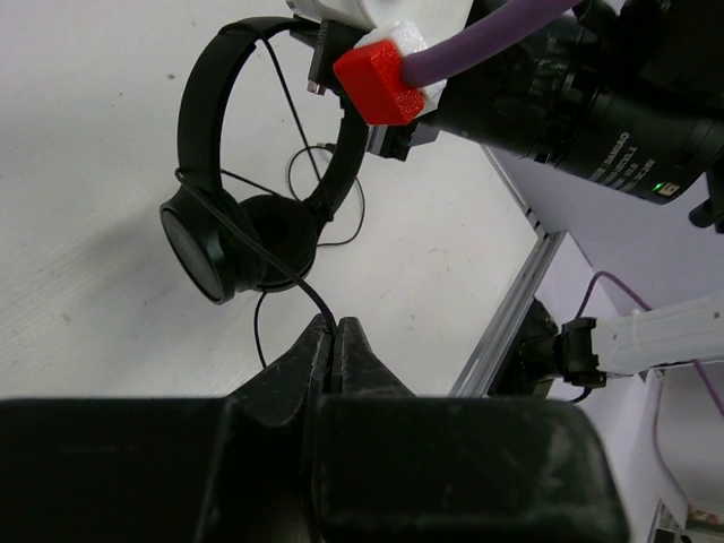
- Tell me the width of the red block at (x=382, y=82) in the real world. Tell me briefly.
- The width of the red block at (x=382, y=82) is 1.4 centimeters.
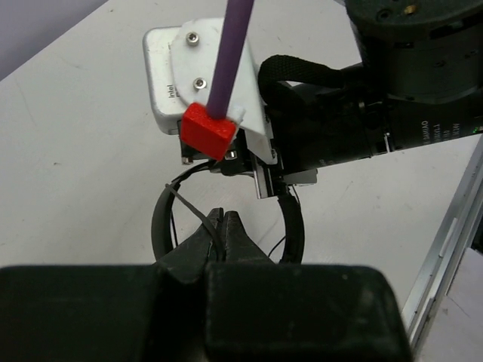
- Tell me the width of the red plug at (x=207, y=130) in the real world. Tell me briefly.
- The width of the red plug at (x=207, y=130) is 1.8 centimeters.
